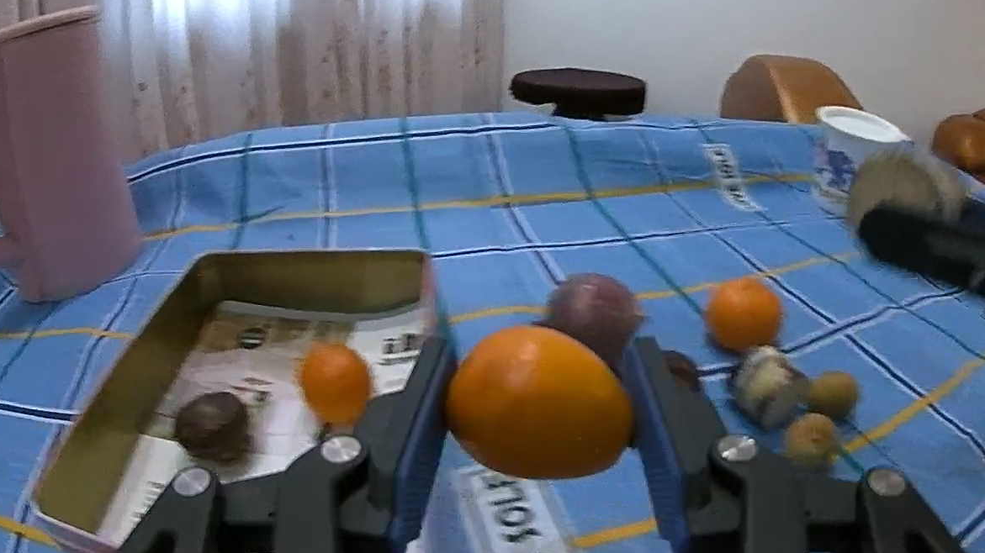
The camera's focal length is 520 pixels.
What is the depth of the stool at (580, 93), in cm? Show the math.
True size ≈ 59.3 cm
Edges: (509, 87), (646, 100)
Apparent size = √((646 − 509)² + (100 − 87)²) = 138 px
Depth = focal length × true size / apparent size = 520 × 59.3 / 138 = 223.4 cm
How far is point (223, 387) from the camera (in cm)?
22.4
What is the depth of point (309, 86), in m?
1.334
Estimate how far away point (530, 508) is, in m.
0.182
